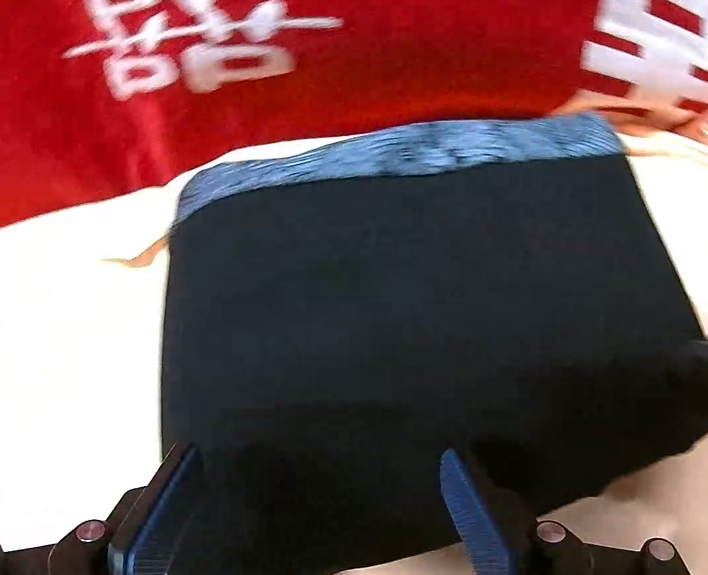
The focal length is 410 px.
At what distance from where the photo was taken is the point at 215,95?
0.268 meters

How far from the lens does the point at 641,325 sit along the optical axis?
0.495 feet

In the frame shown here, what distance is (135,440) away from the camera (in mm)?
232

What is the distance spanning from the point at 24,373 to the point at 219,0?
1.013 ft

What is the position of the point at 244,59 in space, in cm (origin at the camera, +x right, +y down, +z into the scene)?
(-7.2, -16.2, 24.7)

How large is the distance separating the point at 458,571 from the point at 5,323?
385 mm

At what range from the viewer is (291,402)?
0.150m

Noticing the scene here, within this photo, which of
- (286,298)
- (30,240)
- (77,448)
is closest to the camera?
(286,298)

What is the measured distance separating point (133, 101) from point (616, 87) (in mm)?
409

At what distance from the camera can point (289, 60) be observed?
0.255m

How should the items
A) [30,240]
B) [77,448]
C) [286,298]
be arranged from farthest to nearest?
[30,240] → [77,448] → [286,298]

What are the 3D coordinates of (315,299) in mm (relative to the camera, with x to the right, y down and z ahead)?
(-16, 5, 168)

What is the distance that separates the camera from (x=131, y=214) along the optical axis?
295 mm

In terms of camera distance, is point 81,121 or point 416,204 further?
point 81,121

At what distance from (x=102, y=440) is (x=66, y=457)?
0.110 ft

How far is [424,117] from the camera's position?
31.9 centimetres

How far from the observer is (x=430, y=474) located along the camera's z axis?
137 mm

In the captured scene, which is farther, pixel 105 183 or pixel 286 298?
pixel 105 183

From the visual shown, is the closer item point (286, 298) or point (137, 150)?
point (286, 298)

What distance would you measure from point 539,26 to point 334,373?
293 mm

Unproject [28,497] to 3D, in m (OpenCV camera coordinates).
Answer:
(-0.234, 0.144, 0.195)

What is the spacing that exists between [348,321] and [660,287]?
154 mm

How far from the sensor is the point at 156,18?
0.701ft
